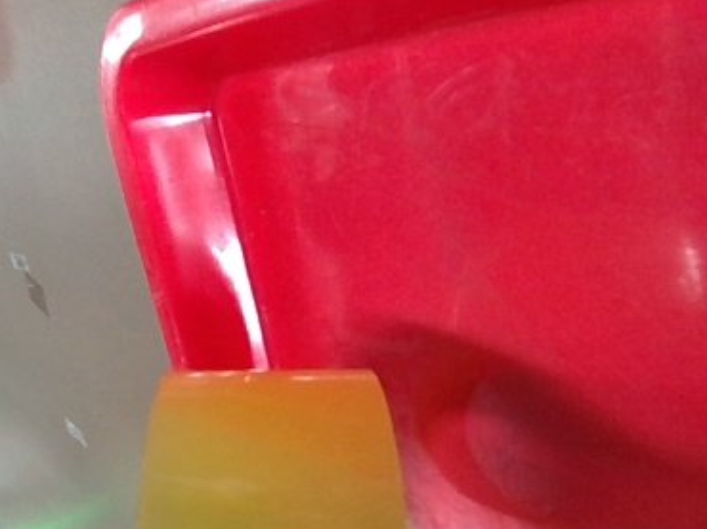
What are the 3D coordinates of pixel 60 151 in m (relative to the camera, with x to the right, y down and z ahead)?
(-0.146, -0.056, 0.370)

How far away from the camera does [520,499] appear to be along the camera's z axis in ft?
0.643

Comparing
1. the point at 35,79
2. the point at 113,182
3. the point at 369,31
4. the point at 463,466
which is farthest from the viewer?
the point at 35,79

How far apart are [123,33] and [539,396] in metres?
0.151

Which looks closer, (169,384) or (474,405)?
(169,384)

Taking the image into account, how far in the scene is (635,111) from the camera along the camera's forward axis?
0.465 feet

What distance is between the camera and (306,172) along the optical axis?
22.2 centimetres

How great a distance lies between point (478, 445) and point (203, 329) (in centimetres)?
10.5

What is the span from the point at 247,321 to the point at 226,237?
3.1cm

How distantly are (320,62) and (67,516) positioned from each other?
1.943ft

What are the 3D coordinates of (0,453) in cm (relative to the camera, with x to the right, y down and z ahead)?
(-40.3, 21.6, 81.7)

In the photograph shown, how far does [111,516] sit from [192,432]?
45.0 centimetres

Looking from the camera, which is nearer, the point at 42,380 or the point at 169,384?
the point at 169,384

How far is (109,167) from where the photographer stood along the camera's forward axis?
1.084 ft

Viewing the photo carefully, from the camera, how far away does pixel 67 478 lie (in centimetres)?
59.9

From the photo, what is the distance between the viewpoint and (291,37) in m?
0.194

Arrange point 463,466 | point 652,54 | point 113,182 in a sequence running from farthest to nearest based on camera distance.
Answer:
point 113,182 → point 463,466 → point 652,54

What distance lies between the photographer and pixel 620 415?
164mm

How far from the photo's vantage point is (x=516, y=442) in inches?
7.51

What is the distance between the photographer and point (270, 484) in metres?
0.130

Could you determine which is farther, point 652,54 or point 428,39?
point 428,39

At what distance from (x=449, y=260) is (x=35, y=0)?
247mm

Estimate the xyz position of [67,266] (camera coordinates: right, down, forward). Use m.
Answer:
(-0.162, 0.001, 0.418)
